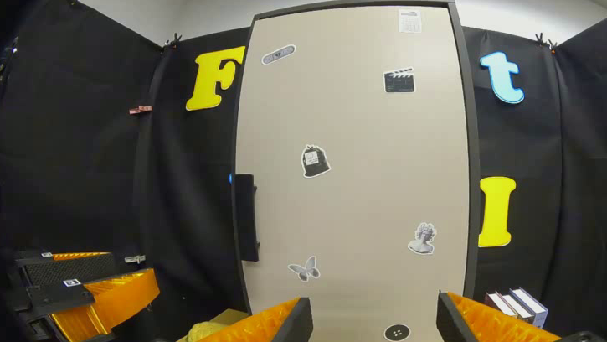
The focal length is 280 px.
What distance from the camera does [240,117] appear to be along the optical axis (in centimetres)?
46.7

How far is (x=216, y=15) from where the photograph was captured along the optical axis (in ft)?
3.897

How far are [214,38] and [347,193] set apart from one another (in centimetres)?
117.4

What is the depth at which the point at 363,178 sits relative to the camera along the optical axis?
0.393 meters

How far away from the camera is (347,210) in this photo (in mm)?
400

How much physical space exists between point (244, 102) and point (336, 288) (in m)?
0.394

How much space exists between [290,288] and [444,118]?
403 millimetres

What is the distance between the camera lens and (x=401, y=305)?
365 millimetres

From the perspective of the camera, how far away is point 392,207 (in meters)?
0.376

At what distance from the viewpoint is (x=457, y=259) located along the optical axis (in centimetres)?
33.6

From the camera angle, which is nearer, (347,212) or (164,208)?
(347,212)

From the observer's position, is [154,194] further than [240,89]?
Yes

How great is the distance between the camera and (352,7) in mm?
419

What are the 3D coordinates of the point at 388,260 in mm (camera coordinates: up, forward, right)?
(-156, 375, 124)

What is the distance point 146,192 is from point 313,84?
97.8 cm

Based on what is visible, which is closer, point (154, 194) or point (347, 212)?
point (347, 212)

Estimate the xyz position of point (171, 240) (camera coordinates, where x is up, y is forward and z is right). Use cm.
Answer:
(-32.5, 104.7, -59.9)

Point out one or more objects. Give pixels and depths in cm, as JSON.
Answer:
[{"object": "cabinet door", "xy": [350, 191], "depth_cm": 40.0}]
